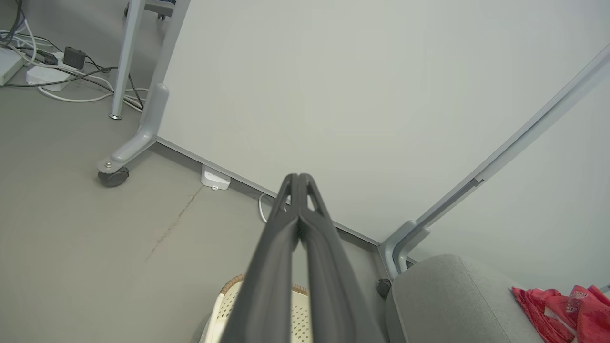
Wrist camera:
Which is closer to where the photo was taken from, the seat @ (452, 299) or the point at (508, 114)? Tell me briefly.
The closer one is the seat @ (452, 299).
From where this photo was taken, how far away is the point at (78, 78), in millimeters? Tell me briefly.
Somewhere near 809 mm.
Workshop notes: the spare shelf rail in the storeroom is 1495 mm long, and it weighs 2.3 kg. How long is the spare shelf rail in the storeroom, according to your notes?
The spare shelf rail is 1495 mm long.
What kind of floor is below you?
It is a plain, smooth grey floor with a thin reddish-brown streak on it.
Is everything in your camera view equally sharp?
No, your gripper in the foreground looks blurry while the background is clearer.
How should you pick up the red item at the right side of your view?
Pinch a fold and lift gently.
From this vantage point, how far off is the point at (278, 18), in millimeters? Tell me briefly.
Somewhere near 548 mm.
